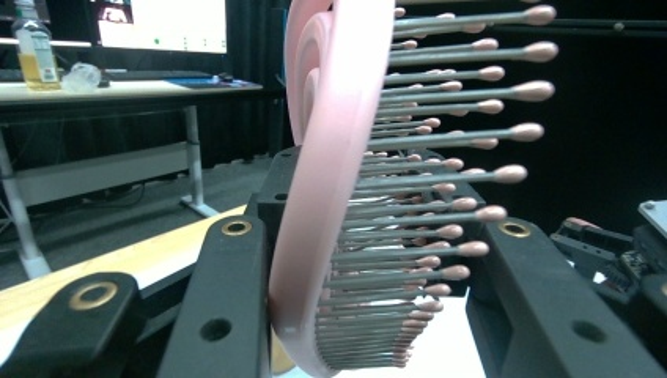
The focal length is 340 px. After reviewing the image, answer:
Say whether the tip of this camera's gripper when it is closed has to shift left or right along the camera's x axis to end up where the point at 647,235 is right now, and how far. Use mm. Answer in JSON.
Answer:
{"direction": "right", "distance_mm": 238}

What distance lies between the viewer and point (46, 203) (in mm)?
1718

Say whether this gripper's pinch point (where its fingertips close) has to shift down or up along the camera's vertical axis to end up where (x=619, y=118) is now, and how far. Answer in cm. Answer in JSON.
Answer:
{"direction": "up", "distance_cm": 18.4}

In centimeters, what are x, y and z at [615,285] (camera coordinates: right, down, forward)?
(23.6, 8.1, 28.4)

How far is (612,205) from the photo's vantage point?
0.94 m

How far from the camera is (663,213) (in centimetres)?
25.3

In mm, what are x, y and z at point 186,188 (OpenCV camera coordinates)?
(-954, -8, 2209)

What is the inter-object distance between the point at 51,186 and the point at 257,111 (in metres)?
1.40

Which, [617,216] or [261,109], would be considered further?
[261,109]

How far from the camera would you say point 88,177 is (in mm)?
1506

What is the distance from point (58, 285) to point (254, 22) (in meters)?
2.23

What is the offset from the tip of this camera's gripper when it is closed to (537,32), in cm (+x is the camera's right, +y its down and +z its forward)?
(53.3, -42.1, 79.2)

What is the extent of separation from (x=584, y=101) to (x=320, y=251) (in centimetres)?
110.3

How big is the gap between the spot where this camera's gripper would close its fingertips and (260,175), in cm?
243.2

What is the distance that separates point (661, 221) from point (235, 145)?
2464mm

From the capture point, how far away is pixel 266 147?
269.8cm

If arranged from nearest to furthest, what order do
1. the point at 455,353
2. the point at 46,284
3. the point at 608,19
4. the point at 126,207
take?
the point at 455,353
the point at 46,284
the point at 608,19
the point at 126,207

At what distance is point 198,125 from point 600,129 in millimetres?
2120

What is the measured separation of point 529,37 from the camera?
2.998 feet

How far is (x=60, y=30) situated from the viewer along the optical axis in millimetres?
1287

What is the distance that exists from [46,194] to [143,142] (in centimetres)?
54.6

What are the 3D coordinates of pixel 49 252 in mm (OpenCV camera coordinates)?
(-1249, 278, 1488)

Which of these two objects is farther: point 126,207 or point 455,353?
point 126,207

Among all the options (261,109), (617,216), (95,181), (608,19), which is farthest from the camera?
(261,109)

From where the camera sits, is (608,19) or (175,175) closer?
(608,19)

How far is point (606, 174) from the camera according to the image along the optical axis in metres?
0.92

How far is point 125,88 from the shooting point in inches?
45.53
